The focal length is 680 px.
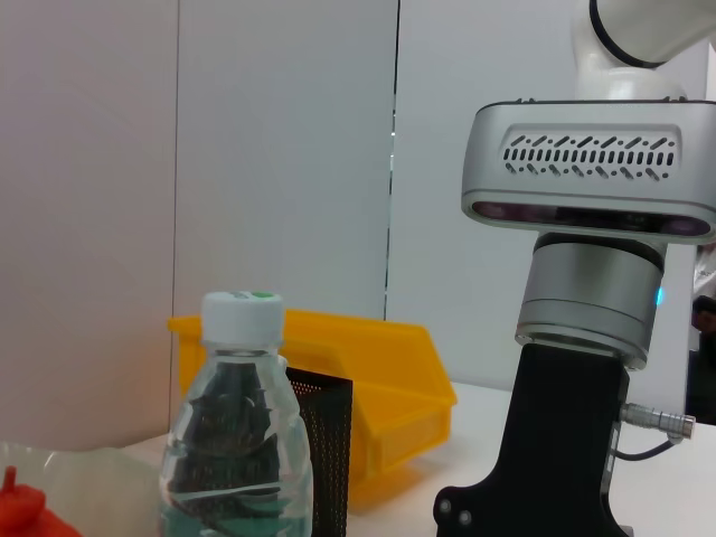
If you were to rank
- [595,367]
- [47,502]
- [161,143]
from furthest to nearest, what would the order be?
[161,143], [47,502], [595,367]

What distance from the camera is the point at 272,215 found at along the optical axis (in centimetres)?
79.9

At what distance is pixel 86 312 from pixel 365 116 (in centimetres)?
49.9

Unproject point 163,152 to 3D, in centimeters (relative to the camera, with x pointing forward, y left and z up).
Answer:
(66.1, 18.0, 11.5)

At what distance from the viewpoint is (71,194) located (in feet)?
1.904

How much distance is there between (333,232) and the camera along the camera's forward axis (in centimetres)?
90.3

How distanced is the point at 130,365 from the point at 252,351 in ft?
1.388

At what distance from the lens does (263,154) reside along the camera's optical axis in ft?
2.559

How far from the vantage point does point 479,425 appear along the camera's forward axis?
2.445 ft

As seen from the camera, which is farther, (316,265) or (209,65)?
(316,265)

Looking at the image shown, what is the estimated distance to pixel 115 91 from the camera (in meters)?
0.612

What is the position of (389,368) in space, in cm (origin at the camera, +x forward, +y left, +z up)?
(62.5, -3.6, -9.0)

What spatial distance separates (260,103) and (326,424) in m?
0.464

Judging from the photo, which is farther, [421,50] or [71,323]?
[421,50]

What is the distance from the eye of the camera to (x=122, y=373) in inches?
25.06

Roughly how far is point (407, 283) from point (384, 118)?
0.244 m

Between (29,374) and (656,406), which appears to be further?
(656,406)

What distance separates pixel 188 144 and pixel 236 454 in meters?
0.494

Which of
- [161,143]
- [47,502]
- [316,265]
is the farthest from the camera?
[316,265]

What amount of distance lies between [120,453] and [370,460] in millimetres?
170

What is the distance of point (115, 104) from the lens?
613 mm

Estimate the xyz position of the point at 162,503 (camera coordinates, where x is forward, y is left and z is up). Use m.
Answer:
(0.258, 0.071, -0.087)

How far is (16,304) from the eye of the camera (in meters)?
0.547
